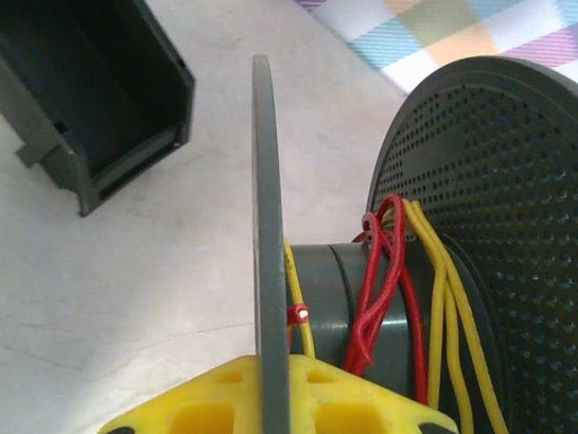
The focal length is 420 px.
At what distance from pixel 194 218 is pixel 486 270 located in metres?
0.311

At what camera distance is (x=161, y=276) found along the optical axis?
1.194 ft

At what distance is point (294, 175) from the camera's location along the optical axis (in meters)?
0.518

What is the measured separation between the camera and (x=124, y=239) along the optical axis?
344 millimetres

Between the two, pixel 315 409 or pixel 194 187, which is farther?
pixel 194 187

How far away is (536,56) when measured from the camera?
68.8 cm

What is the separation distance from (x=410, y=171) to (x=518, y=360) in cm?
8.6

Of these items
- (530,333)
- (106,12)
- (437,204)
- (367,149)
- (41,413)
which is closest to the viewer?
(530,333)

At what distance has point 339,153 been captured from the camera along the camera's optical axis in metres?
0.600

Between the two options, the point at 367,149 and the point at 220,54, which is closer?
the point at 220,54

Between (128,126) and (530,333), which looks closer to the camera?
(530,333)

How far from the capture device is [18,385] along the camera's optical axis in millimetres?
272

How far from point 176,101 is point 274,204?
0.301m

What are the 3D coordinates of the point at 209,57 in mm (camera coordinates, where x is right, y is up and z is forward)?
(-86, 171, 446)

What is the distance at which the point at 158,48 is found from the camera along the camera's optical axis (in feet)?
1.023

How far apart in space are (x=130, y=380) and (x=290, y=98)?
37.5cm

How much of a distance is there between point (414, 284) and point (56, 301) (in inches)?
10.56

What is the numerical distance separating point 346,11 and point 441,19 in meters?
0.142

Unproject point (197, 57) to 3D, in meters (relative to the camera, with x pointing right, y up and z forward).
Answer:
(-0.096, 0.167, 0.434)

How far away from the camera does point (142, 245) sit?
356mm

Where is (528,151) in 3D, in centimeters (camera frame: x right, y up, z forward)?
(6.3, 1.7, 11.1)

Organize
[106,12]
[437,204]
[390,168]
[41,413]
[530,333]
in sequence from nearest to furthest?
1. [530,333]
2. [437,204]
3. [390,168]
4. [41,413]
5. [106,12]

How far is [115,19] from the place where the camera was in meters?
0.316
